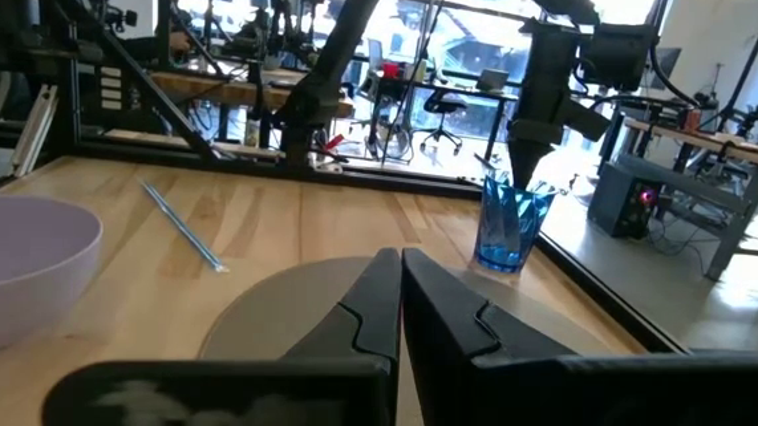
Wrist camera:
- Left or right of the claw is the bowl @ 20,239?
- Left
- if the hand moves 280 millimetres straight ahead, does it still fall short of the bowl @ 20,239
Reply YES or NO.
- NO
